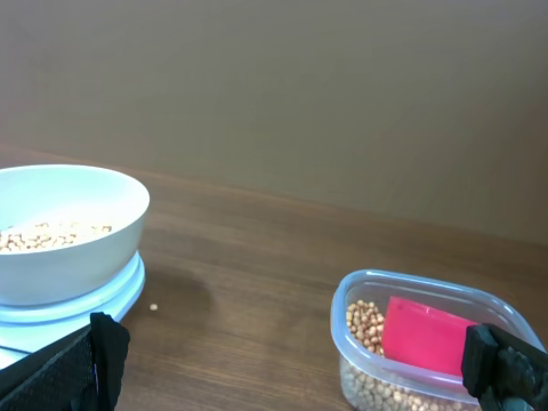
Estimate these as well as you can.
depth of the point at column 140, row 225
32.3 cm

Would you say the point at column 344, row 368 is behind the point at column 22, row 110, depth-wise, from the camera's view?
no

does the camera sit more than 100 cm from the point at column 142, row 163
no

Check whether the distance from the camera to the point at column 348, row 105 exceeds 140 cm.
no

